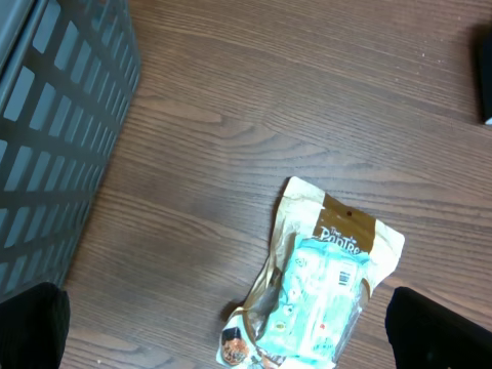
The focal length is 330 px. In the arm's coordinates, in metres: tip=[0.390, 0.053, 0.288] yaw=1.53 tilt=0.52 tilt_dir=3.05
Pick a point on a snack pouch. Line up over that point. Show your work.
Snack pouch: pixel (335, 247)
Spot straight below the gripper: (213, 231)
Error right in the image ≈ 0.128 m
Error up in the image ≈ -0.013 m
Image right, in the arm's axes = (cos(yaw), sin(yaw)) = (cos(1.53), sin(1.53)) = (0.041, 0.999)
Image up, in the arm's axes = (-sin(yaw), cos(yaw)) = (-0.999, 0.041)
Move = error right × image right + error up × image up = 0.128 × (0.041, 0.999) + (-0.013) × (-0.999, 0.041) = (0.018, 0.127) m
Target = tip + move = (0.390, 0.053) + (0.018, 0.127) = (0.408, 0.180) m
Length of the move = √(0.018² + 0.127²) = 0.128 m
Already lined up (within 0.02 m)? 0.128 ≥ 0.02, so no
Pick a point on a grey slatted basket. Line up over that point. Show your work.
Grey slatted basket: pixel (2, 150)
Spot straight below the gripper: (213, 231)
Error right in the image ≈ -0.109 m
Error up in the image ≈ 0.056 m
Image right, in the arm's axes = (cos(yaw), sin(yaw)) = (cos(1.53), sin(1.53)) = (0.041, 0.999)
Image up, in the arm's axes = (-sin(yaw), cos(yaw)) = (-0.999, 0.041)
Move = error right × image right + error up × image up = -0.109 × (0.041, 0.999) + 0.056 × (-0.999, 0.041) = (-0.060, -0.107) m
Target = tip + move = (0.390, 0.053) + (-0.060, -0.107) = (0.330, -0.054) m
Length of the move = √((-0.060)² + (-0.107)²) = 0.123 m
Already lined up (within 0.02 m)? 0.123 ≥ 0.02, so no
